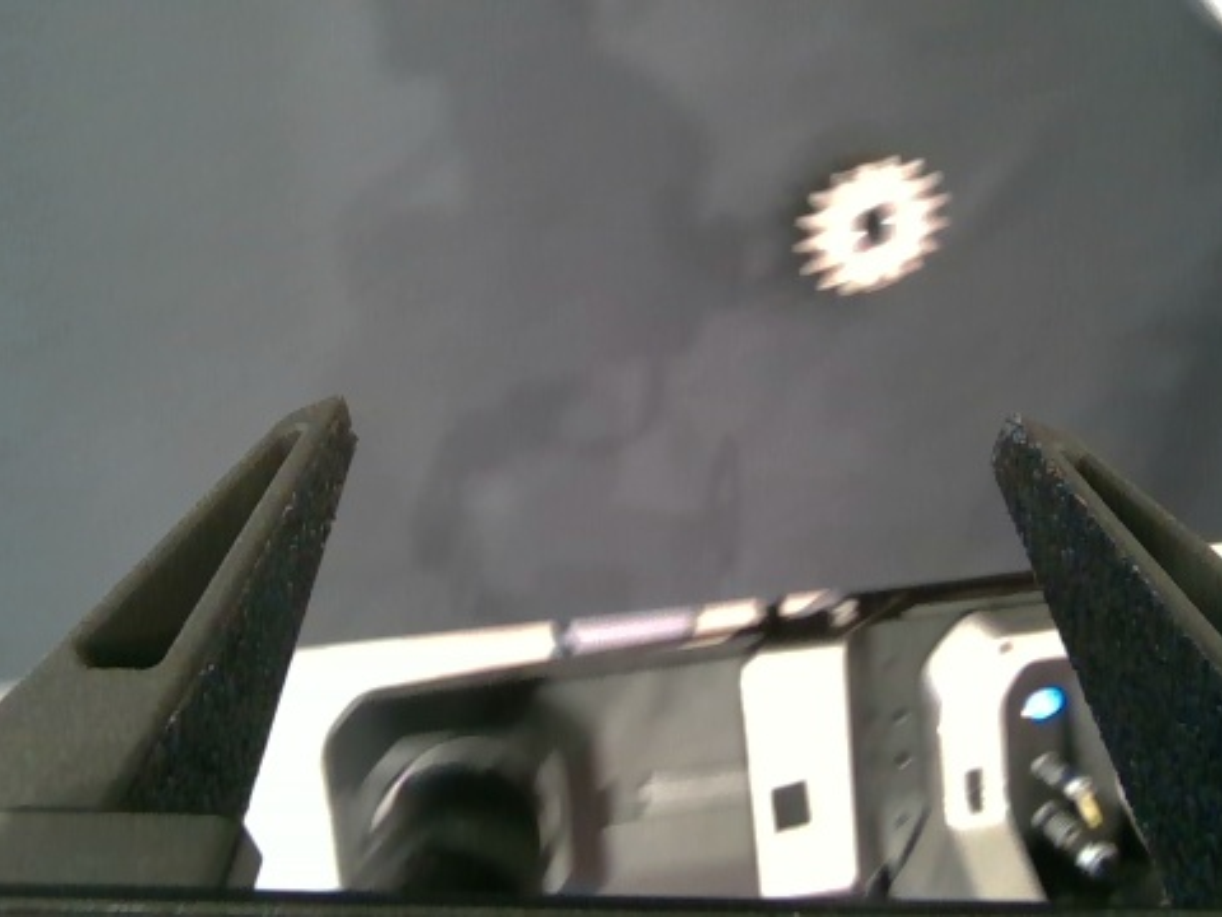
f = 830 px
the depth at the smaller gear? In millimeters, please. Reply in plain English. -> Roughly 272 millimeters from the viewpoint.
What's the actual width across the smaller gear? In millimeters, please. Reply in plain English. -> I'd put it at 40 millimeters.
